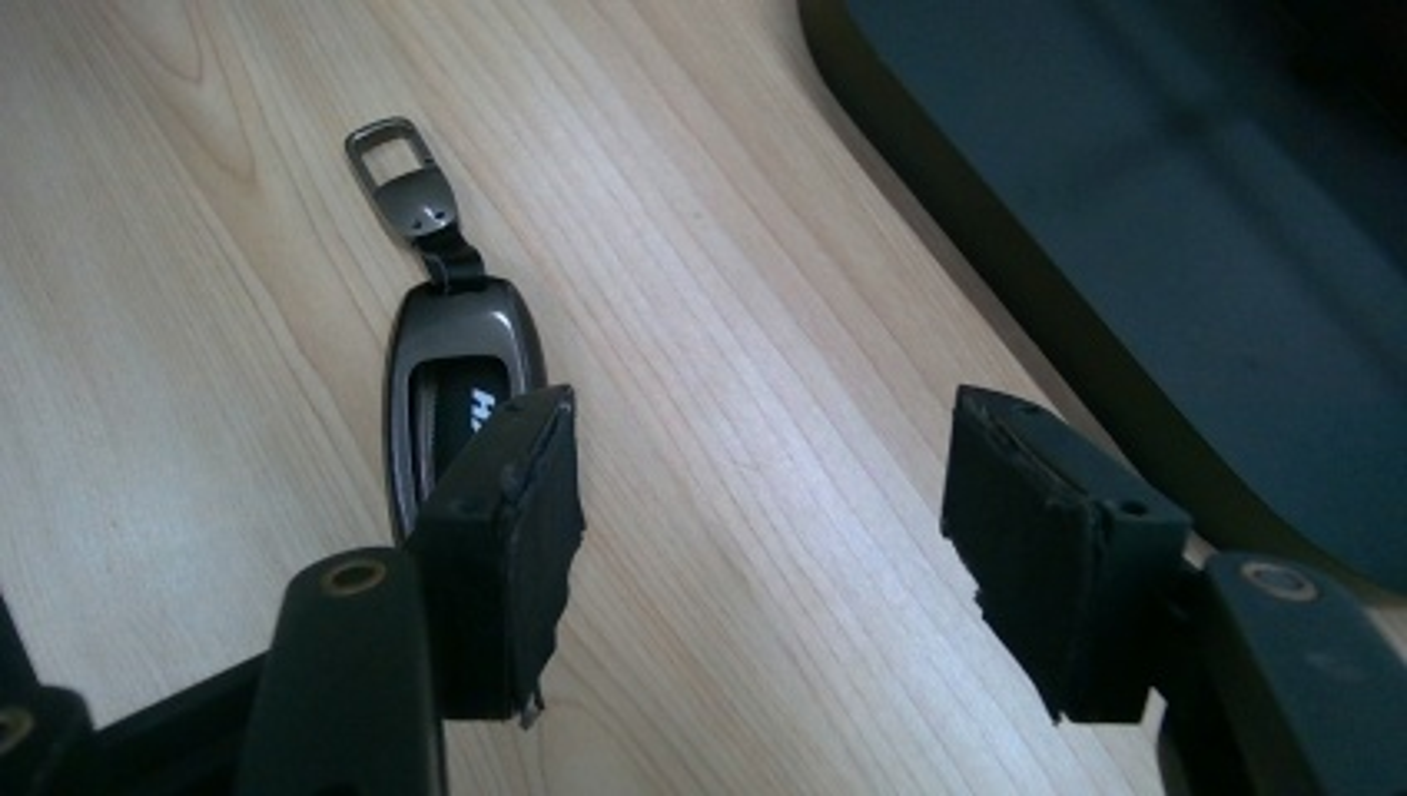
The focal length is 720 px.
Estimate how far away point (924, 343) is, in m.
0.210
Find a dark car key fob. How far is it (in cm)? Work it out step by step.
Pixel: (466, 349)
Edges: (395, 331), (530, 314)
Apparent size = √((530 − 395)² + (331 − 314)²) = 136 px
Real size ≈ 3.4 cm
Depth = focal length × real size ÷ apparent size = 720 × 3.4 ÷ 136 = 18.0 cm
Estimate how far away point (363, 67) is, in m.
0.223
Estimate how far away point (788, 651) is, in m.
0.186
